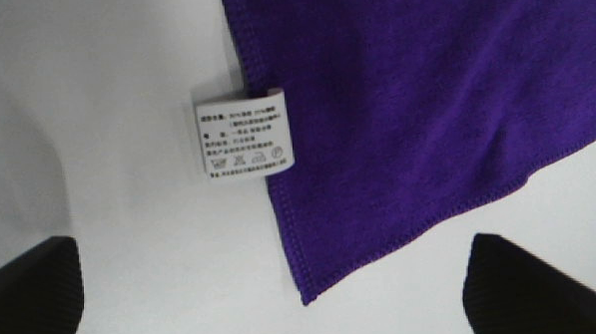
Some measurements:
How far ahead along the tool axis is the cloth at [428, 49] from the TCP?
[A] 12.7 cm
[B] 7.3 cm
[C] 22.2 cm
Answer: B
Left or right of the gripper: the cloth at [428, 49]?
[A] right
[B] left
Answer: A
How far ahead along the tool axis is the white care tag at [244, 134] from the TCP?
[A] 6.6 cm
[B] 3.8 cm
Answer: B
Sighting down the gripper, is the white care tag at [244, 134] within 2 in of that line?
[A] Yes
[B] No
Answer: A
